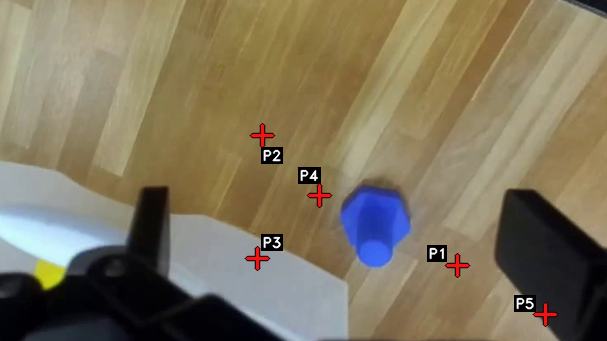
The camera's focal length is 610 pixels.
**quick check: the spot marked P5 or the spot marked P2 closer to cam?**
The spot marked P5.

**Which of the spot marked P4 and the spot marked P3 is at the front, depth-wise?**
The spot marked P3.

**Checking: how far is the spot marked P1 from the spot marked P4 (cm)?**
Approx. 11.1 cm.

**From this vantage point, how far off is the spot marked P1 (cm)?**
Approx. 46.5 cm.

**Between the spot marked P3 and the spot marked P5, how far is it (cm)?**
Approx. 16.1 cm.

